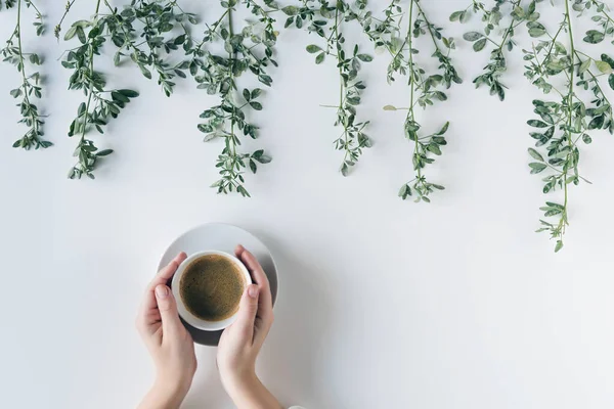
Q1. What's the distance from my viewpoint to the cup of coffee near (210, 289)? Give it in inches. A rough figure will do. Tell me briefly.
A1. 40 in, roughly.

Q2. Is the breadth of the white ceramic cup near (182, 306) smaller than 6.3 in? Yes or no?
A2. Yes

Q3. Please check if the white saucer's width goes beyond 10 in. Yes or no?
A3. No

